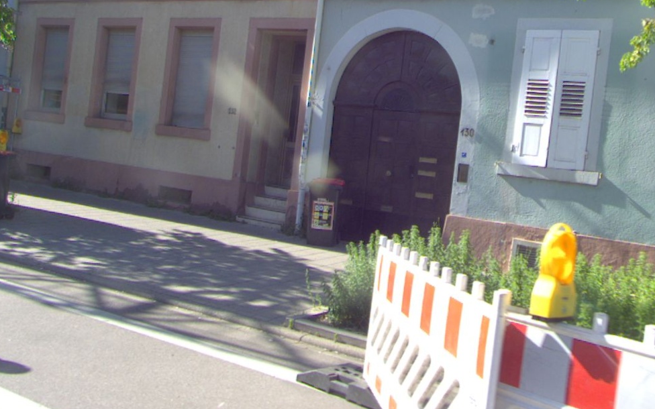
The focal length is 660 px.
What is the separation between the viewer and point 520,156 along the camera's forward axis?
979 cm

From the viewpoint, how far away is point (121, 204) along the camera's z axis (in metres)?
14.1

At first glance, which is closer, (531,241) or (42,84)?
(531,241)

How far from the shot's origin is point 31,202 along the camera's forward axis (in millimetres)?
13225

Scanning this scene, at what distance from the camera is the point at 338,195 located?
10865mm

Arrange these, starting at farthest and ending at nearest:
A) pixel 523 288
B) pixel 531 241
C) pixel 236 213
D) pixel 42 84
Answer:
1. pixel 42 84
2. pixel 236 213
3. pixel 531 241
4. pixel 523 288

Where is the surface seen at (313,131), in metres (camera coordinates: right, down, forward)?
(-0.23, -1.26, 11.89)

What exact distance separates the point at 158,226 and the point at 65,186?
4.89 m

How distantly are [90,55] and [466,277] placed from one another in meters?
11.8

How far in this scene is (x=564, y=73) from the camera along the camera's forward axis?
9388 millimetres

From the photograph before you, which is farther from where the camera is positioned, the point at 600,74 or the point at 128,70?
the point at 128,70

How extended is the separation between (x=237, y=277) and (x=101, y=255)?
2021 mm

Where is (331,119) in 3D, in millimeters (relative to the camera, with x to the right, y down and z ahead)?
(96, -1483, 11876)

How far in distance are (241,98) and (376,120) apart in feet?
9.57

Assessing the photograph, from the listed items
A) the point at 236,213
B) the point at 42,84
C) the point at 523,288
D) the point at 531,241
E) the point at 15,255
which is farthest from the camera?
the point at 42,84

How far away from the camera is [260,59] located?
42.1 ft

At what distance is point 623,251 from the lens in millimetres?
8926

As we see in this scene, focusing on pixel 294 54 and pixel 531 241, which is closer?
pixel 531 241

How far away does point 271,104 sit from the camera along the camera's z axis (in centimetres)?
1318

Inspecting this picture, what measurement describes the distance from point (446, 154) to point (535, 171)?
1594 mm

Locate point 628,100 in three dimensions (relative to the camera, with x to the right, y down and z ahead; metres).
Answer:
(4.23, -1.40, 8.91)

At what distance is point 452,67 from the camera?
10.6 meters

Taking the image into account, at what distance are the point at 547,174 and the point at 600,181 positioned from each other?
75 centimetres
